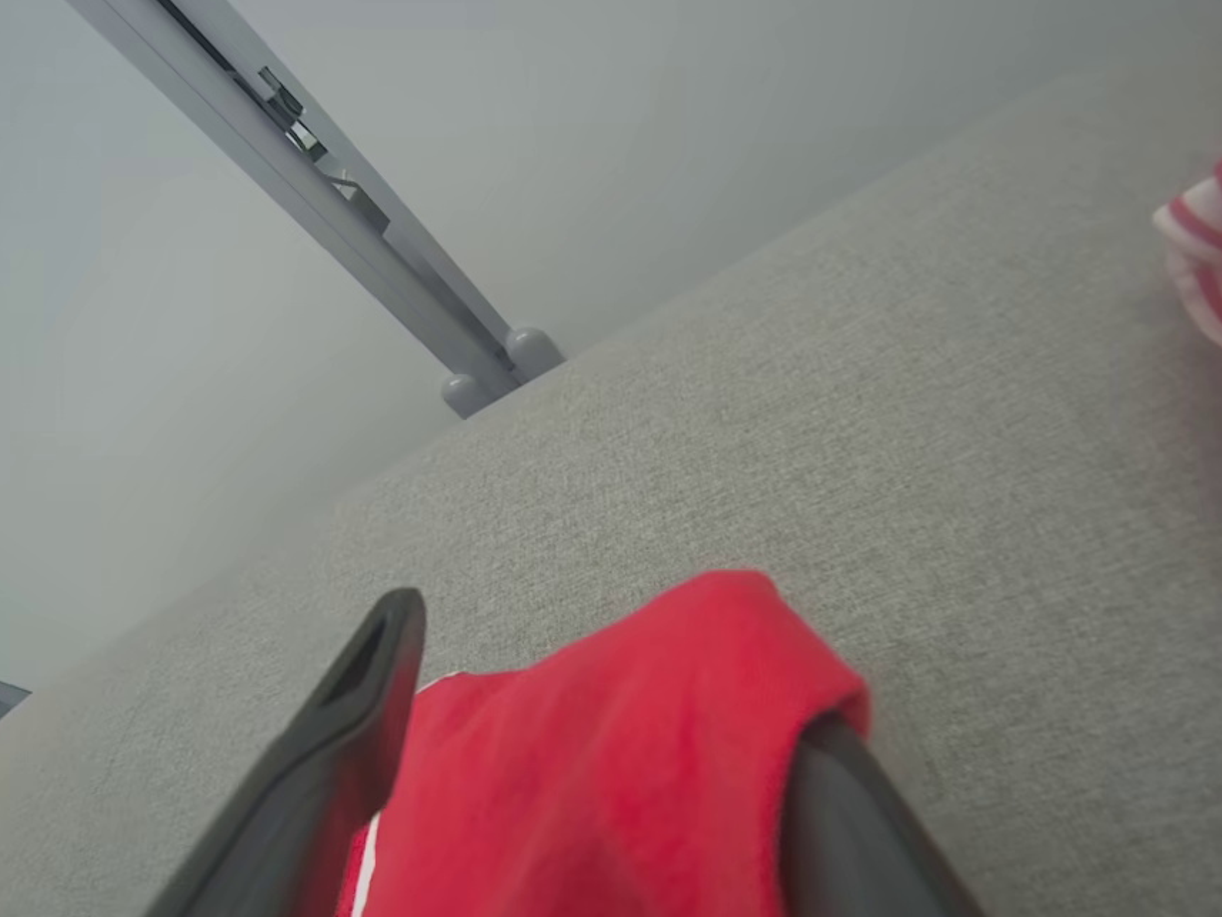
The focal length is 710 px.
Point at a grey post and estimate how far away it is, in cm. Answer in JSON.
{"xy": [317, 187], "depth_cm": 51.9}
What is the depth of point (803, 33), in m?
0.447
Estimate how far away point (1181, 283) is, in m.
0.163
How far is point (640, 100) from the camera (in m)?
0.479
